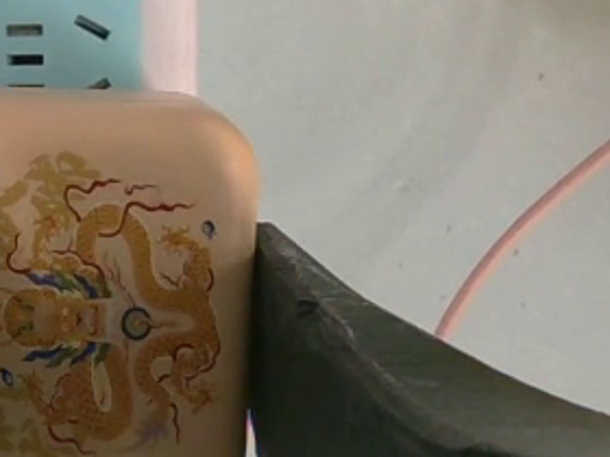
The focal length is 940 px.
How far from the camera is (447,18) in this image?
0.754ft

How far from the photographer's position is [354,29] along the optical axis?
0.227 metres

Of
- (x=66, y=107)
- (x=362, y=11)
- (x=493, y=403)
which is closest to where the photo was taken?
(x=493, y=403)

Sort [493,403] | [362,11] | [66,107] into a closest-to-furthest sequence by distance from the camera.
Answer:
[493,403] → [66,107] → [362,11]

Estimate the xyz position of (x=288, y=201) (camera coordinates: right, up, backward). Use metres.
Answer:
(-0.005, 0.007, -0.237)

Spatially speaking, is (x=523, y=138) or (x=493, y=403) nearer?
(x=493, y=403)

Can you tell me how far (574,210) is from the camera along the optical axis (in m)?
0.248

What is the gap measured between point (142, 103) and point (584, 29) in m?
0.143

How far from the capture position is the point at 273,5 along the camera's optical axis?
222 mm

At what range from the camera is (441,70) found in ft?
0.765

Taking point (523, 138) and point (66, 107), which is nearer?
point (66, 107)

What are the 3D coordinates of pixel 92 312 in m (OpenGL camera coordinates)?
(-0.028, -0.011, -0.122)

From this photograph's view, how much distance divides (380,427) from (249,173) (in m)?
0.051

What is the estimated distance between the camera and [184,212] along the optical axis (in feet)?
0.405

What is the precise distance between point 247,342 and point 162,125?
31 mm

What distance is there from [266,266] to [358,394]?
4.0cm

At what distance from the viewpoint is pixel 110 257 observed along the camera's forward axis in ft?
0.400

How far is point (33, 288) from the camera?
0.120m

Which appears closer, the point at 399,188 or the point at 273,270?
the point at 273,270

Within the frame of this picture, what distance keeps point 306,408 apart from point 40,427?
38mm

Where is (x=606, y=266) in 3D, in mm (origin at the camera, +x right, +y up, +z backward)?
(70, -8, -253)

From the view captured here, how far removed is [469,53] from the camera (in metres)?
0.233

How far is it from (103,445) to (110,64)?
9.3 cm
